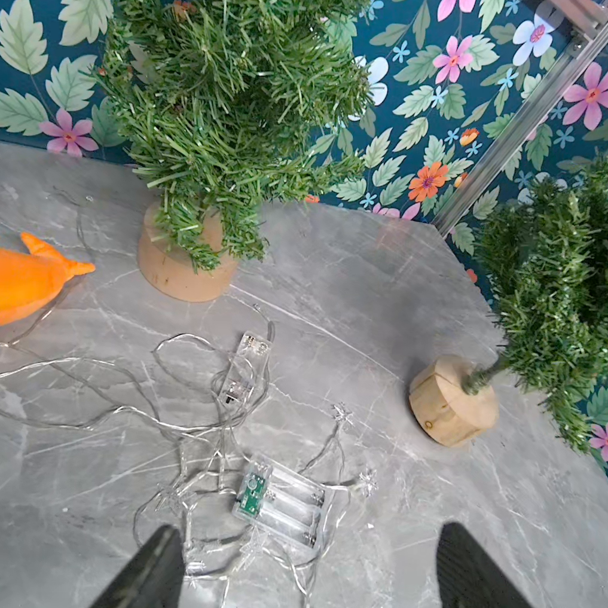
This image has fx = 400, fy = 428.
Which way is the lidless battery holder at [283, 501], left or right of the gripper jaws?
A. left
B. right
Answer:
A
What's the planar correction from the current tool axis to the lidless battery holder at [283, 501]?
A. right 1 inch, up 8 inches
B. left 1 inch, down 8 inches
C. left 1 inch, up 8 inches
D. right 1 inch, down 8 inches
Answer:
B
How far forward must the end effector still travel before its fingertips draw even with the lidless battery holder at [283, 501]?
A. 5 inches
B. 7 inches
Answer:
B
